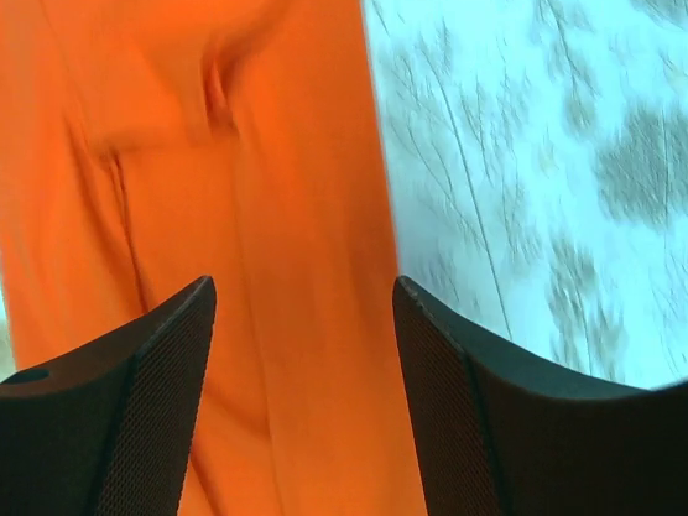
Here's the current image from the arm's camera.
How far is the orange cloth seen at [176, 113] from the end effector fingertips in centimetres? 16.7 cm
